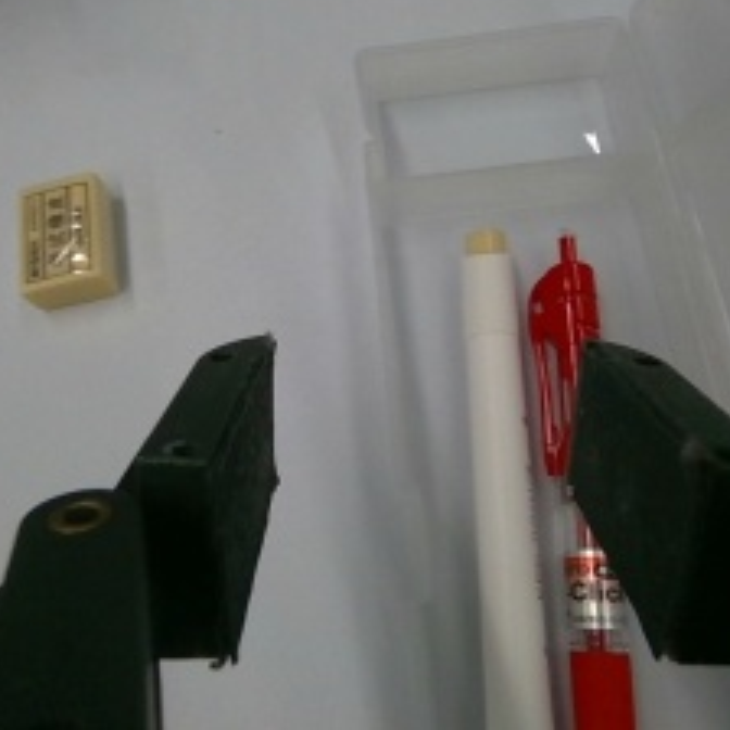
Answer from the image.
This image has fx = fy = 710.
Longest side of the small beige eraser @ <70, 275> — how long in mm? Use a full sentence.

In the real world, the longest dimension of the small beige eraser @ <70, 275> is about 34 mm.

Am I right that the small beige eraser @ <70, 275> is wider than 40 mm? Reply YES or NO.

NO

